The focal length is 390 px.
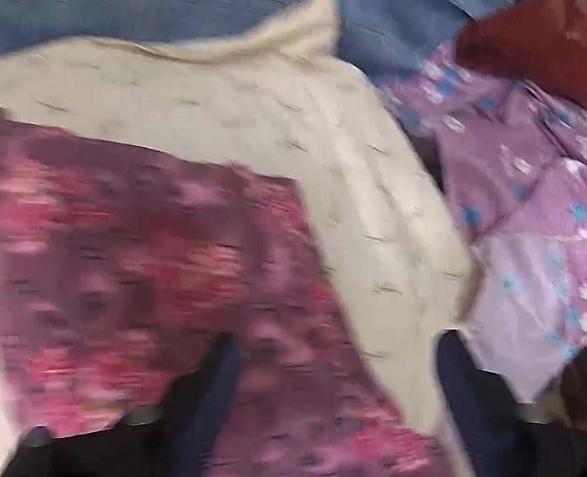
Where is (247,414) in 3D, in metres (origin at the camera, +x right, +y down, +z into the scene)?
(-0.027, 0.095, 0.196)

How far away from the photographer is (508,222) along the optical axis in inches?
15.31

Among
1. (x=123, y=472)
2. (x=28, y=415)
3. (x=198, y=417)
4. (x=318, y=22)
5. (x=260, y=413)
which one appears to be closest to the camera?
(x=123, y=472)

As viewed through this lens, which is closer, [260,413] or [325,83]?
[260,413]

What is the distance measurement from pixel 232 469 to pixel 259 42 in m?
0.363

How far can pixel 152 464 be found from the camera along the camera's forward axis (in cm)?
6.6

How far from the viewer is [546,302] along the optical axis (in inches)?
14.44

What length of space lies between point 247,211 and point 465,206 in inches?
10.54

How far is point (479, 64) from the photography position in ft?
1.685

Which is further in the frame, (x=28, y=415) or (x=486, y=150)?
(x=486, y=150)

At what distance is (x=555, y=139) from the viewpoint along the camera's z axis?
43.6cm

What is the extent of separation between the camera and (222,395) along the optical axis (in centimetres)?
9.8

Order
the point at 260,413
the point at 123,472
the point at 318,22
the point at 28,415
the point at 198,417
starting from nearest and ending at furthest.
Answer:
1. the point at 123,472
2. the point at 198,417
3. the point at 28,415
4. the point at 260,413
5. the point at 318,22

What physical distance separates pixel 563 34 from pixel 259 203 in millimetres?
494

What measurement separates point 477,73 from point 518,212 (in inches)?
10.42

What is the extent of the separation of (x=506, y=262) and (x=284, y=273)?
10.57 inches

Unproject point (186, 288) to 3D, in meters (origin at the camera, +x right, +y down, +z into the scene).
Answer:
(-0.060, 0.028, 0.211)

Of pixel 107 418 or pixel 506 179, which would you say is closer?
pixel 107 418

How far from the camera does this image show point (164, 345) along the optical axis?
191 millimetres

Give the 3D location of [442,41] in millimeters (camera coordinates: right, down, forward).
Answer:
(220, -299, 505)

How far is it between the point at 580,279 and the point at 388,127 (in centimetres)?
29.2

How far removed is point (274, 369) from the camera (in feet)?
0.707

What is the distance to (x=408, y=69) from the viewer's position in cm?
49.9
